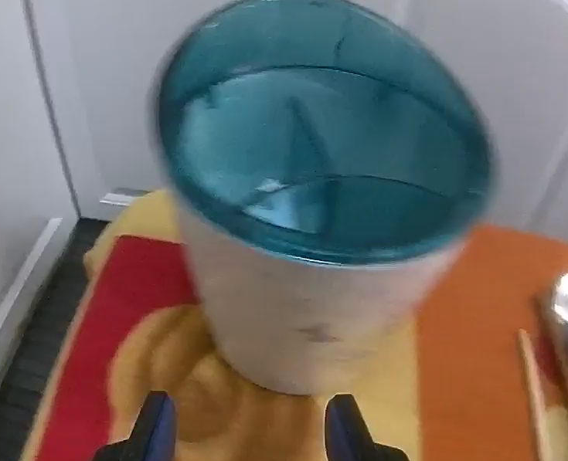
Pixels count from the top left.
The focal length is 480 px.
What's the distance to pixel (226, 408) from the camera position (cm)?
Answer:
19.6cm
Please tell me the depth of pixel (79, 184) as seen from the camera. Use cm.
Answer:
83.0cm
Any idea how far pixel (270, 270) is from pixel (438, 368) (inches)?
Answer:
5.5in
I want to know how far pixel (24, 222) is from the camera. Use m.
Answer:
0.716m
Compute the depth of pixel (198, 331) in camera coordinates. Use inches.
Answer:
8.8in
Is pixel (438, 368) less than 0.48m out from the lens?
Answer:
Yes
